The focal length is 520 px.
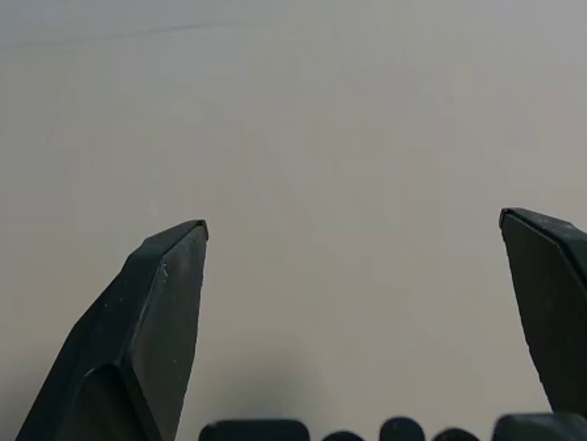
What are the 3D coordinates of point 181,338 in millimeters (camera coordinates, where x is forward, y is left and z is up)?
(102, 22, -23)

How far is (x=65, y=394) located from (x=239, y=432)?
2.7cm

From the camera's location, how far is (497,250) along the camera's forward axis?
0.235 meters

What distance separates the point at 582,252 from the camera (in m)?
0.092

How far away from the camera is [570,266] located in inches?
3.51

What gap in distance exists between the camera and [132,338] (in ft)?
0.266

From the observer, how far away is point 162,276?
0.096m

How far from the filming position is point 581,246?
0.093 meters

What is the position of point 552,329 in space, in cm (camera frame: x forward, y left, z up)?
(9.5, -4.9, -2.0)

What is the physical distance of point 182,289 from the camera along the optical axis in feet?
0.344

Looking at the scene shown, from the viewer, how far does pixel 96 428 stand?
0.254ft

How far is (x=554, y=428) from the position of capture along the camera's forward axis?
60mm

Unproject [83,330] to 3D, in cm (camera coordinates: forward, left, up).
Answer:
(8.3, 3.3, -1.7)

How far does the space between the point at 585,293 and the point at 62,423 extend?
81 millimetres
